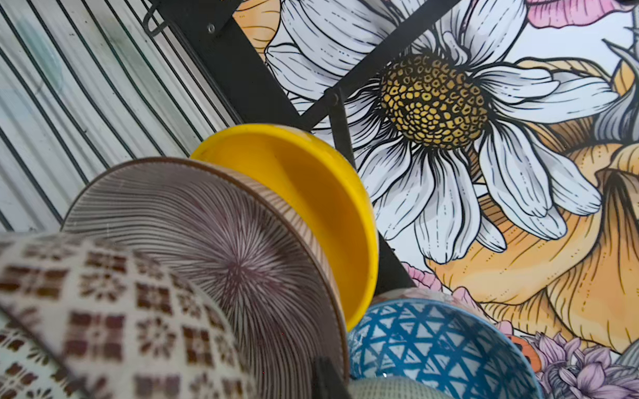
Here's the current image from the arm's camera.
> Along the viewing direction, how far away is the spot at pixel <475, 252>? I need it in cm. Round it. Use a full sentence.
The spot at pixel <475, 252> has a depth from the camera of 40cm.
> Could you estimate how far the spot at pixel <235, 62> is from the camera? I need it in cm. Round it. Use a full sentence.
The spot at pixel <235, 62> appears at a camera distance of 30cm.
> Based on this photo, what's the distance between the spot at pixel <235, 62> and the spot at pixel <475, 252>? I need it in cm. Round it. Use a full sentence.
A straight line from the spot at pixel <235, 62> to the spot at pixel <475, 252> would be 31cm long.
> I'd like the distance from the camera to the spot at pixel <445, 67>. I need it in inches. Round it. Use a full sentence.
Along the camera's viewing axis, the spot at pixel <445, 67> is 13in out.
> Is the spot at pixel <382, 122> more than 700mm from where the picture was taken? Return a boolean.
false
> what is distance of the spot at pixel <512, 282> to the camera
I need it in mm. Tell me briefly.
The spot at pixel <512, 282> is at a depth of 403mm.
